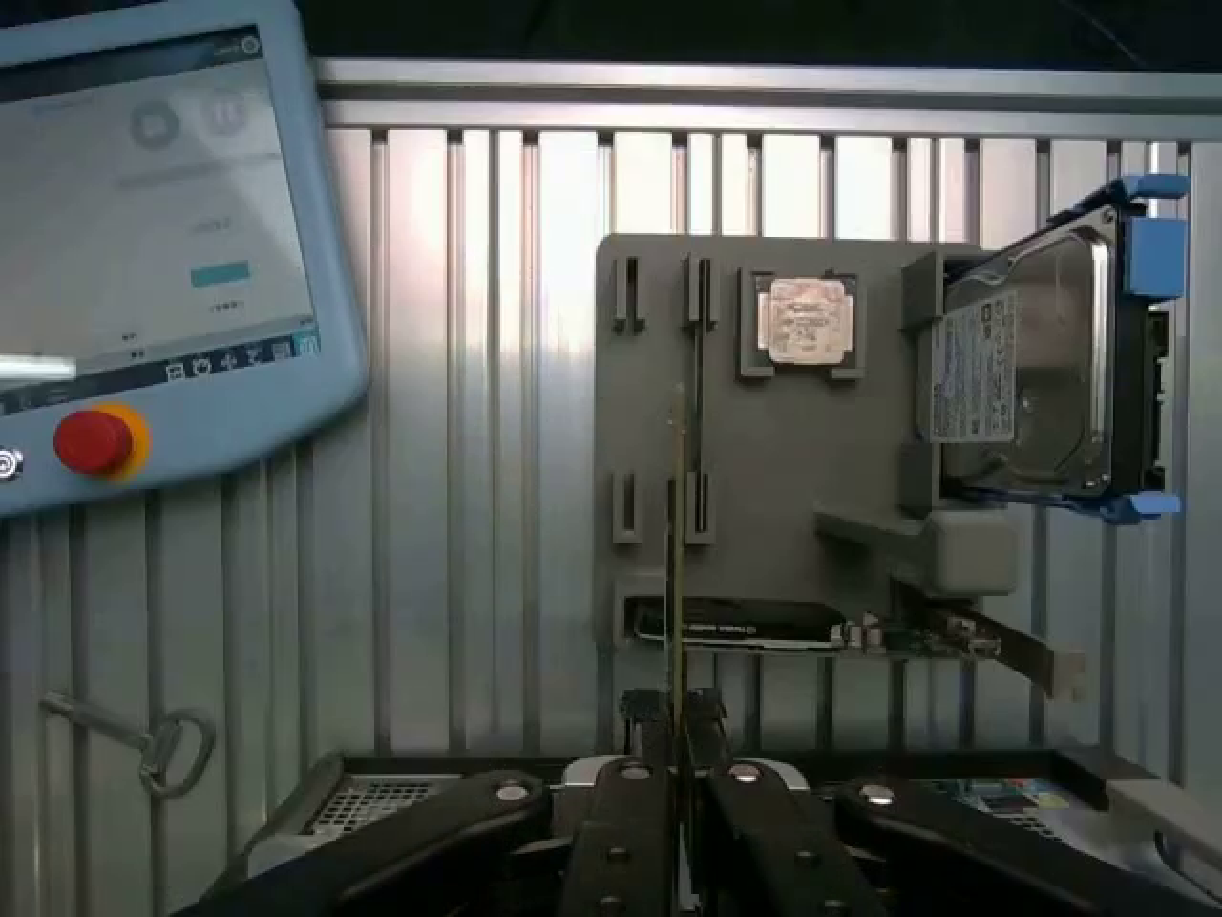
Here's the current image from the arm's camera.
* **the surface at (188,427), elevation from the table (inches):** 1.5
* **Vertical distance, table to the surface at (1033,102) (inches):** 0.0
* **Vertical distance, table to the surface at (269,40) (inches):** 1.3
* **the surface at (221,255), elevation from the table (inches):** 1.2
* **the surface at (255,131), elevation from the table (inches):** 1.2
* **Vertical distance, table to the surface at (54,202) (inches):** 1.1
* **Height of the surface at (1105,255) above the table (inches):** 6.0
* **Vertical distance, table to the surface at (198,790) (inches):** 0.0
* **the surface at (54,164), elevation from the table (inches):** 1.1
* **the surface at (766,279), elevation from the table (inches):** 0.7
